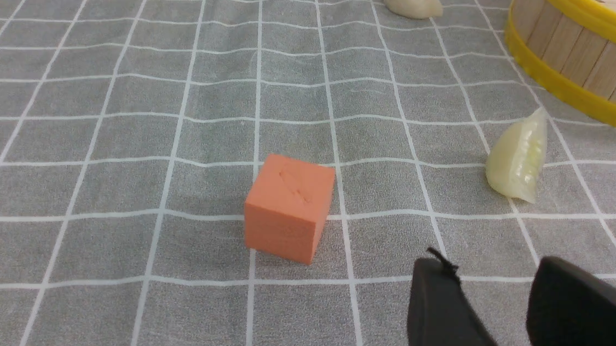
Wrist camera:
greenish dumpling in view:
1
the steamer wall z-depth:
33.3 cm
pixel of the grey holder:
can't see any grey holder
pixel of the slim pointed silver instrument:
no slim pointed silver instrument in this image
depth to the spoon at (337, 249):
not in the image
